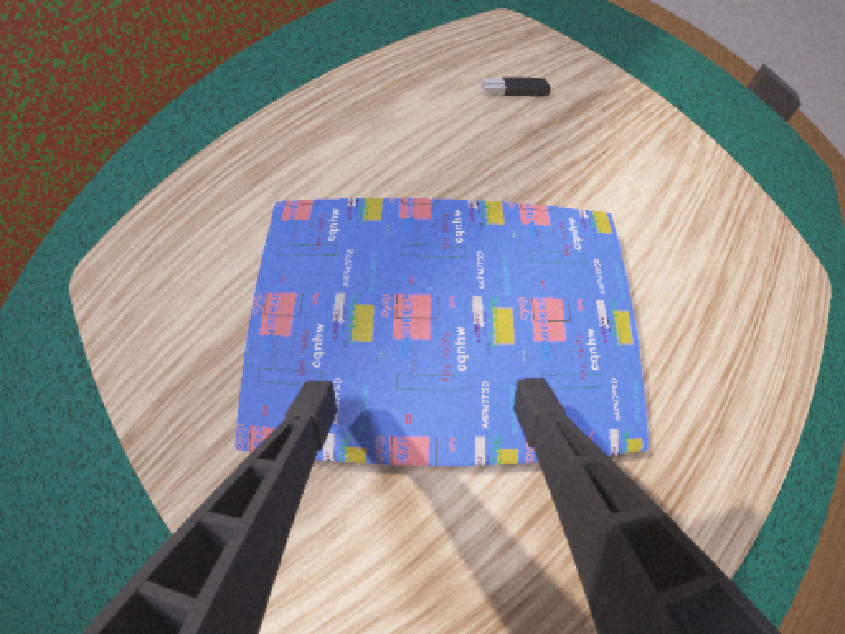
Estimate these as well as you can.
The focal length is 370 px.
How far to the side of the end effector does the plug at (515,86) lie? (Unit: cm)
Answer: I'd say 6.5 cm right.
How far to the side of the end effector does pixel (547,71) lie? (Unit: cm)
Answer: I'd say 10.2 cm right.
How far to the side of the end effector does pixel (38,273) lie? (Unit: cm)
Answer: I'd say 31.2 cm left.
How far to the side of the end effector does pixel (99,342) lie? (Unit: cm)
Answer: I'd say 19.6 cm left.
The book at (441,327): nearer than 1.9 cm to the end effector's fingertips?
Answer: No
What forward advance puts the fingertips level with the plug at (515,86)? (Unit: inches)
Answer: Still 5.7 in.
